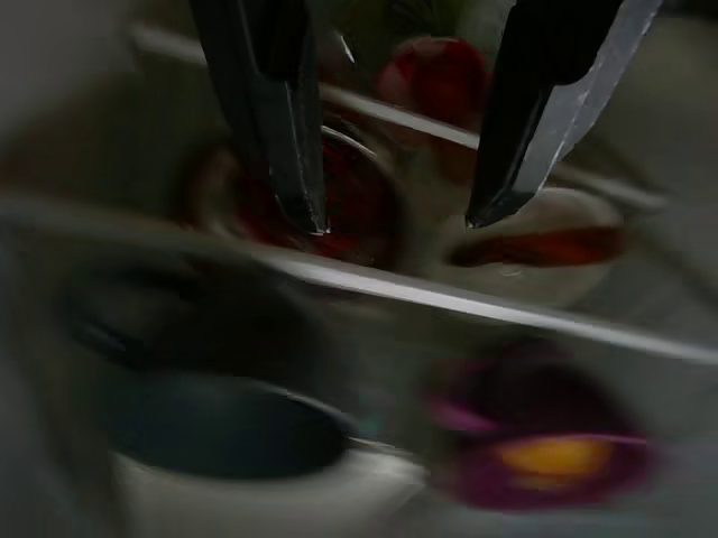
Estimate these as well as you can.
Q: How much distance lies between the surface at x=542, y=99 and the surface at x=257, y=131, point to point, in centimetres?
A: 4.5 cm
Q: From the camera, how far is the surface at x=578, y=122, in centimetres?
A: Close to 7.0 cm.
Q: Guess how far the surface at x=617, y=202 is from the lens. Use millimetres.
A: Looks like 409 mm.
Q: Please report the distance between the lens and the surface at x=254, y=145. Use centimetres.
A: Around 7.5 cm.
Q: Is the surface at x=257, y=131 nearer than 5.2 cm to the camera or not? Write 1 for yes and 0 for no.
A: 0
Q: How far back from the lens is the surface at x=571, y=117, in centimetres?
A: That's 6.9 cm.
